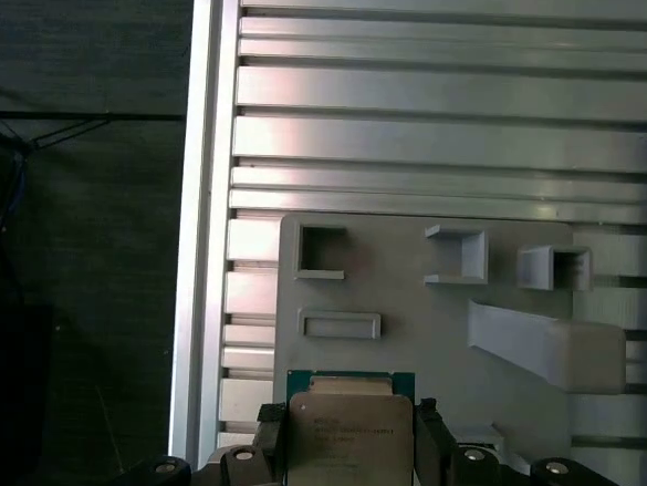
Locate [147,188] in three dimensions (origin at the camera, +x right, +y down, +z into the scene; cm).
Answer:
(-48.8, -15.0, 121.7)

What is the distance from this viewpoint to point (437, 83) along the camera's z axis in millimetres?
340

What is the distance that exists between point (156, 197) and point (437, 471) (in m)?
1.218

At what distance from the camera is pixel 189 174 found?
0.336 metres

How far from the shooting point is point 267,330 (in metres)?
0.328

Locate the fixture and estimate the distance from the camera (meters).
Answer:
[415, 298], 0.322 meters

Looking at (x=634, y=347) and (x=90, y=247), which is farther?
(x=90, y=247)

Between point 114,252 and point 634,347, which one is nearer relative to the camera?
point 634,347

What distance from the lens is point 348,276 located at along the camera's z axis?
323 mm

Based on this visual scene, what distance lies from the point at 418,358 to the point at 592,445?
146 millimetres

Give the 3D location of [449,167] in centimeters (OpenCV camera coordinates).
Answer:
(9.6, -5.7, 33.6)

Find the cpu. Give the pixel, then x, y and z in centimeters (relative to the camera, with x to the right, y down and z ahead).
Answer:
(347, 450), at (0.8, 7.0, 14.7)

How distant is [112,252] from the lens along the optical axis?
1.202m

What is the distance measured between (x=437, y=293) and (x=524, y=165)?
0.120 metres

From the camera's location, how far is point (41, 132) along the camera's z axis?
1.148 metres

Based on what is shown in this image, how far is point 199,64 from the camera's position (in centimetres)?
34.2

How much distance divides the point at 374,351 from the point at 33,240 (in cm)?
122.6

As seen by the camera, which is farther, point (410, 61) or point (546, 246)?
point (410, 61)

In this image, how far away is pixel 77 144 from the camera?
123.1cm
